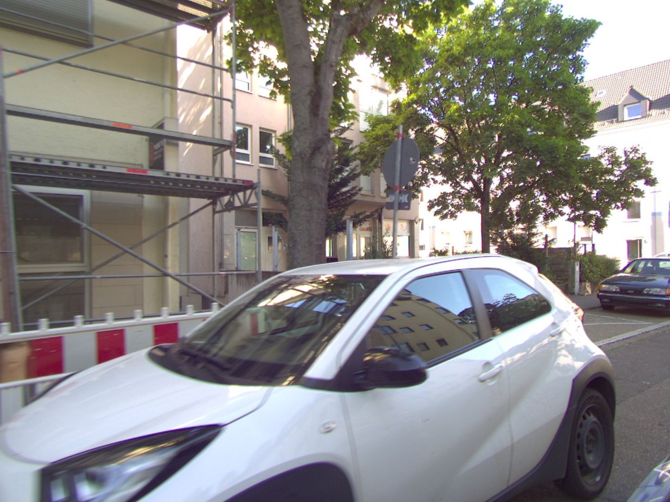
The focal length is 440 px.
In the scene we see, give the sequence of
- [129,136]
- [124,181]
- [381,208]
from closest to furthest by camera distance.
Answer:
[124,181] < [129,136] < [381,208]

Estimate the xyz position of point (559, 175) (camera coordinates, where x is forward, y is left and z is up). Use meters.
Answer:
(14.35, -7.00, 2.30)

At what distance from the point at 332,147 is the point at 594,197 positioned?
540 inches

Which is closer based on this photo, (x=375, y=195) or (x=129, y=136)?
(x=129, y=136)

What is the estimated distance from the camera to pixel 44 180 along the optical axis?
5.50 m

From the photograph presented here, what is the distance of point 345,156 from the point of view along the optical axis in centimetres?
1608

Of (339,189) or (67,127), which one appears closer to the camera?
(67,127)

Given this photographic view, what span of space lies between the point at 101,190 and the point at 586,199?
52.6ft

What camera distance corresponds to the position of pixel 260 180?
5822 mm

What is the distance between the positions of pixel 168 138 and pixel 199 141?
43 cm

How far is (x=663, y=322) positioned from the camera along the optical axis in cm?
989

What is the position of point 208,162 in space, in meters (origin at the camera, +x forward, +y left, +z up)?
(16.84, 4.90, 3.28)

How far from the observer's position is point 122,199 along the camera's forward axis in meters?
6.55

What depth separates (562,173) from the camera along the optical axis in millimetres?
14255

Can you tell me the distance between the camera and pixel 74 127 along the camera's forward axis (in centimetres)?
615

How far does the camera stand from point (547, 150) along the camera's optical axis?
13836 millimetres

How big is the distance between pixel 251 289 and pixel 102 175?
3.43m

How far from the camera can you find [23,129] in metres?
5.74

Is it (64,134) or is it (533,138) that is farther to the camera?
(533,138)

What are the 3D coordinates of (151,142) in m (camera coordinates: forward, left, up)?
(6.75, 2.86, 1.63)

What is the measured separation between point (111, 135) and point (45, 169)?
6.04 feet

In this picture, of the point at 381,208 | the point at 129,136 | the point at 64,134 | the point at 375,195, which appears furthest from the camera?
the point at 381,208

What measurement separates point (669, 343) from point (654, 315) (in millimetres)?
3625
